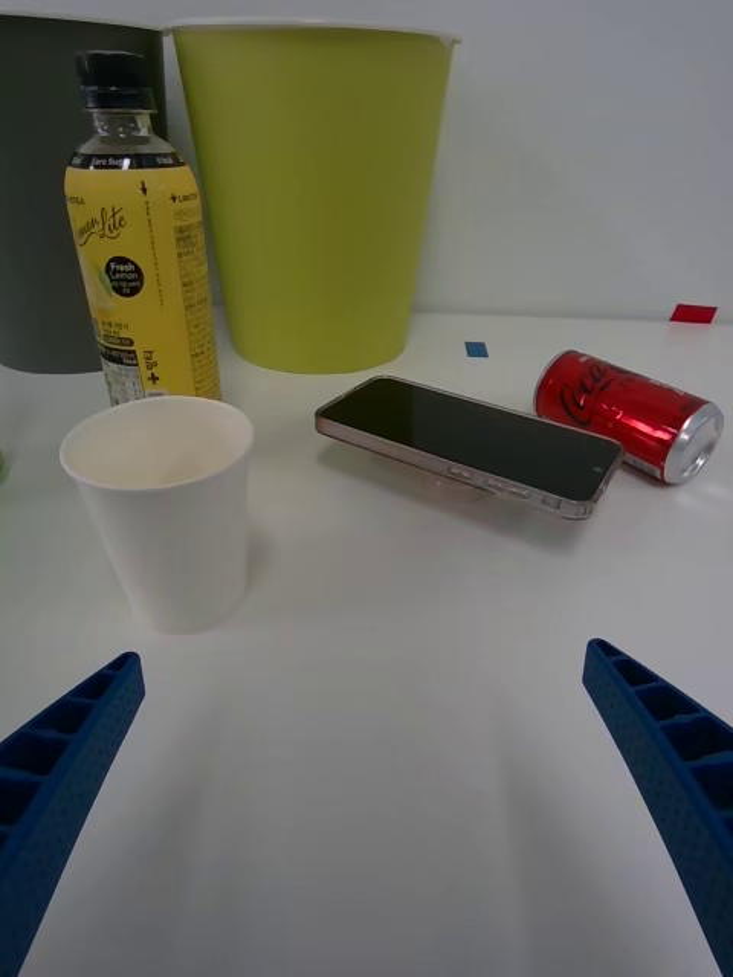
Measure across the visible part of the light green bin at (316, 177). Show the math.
True size ≈ 22.7 cm
Edge pixels: (302, 371), (314, 24)
Size in the image = √((314 − 302)² + (371 − 24)²) = 347 px
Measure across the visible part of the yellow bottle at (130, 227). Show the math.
True size ≈ 6.0 cm
Edge pixels: (74, 233), (200, 220)
Size in the image = √((200 − 74)² + (233 − 220)²) = 127 px
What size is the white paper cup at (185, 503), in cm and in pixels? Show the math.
True size ≈ 9.7 cm
Edge pixels: (135, 402), (235, 605)
Size in the image = √((235 − 135)² + (605 − 402)²) = 226 px
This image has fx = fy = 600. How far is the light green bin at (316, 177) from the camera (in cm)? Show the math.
Distance from the camera = focal length × true size ÷ size in the image = 600 × 22.7 ÷ 347 = 39.3 cm
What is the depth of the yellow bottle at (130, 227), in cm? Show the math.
Distance from the camera = focal length × true size ÷ size in the image = 600 × 6.0 ÷ 127 = 28.3 cm
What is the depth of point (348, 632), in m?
0.261
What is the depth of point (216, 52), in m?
0.363
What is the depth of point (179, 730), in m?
0.218
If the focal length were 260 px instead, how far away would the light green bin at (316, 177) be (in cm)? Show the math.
Distance from the camera = focal length × true size ÷ size in the image = 260 × 22.7 ÷ 347 = 17.0 cm
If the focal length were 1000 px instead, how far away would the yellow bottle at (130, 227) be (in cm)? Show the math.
Distance from the camera = focal length × true size ÷ size in the image = 1000 × 6.0 ÷ 127 = 47.2 cm
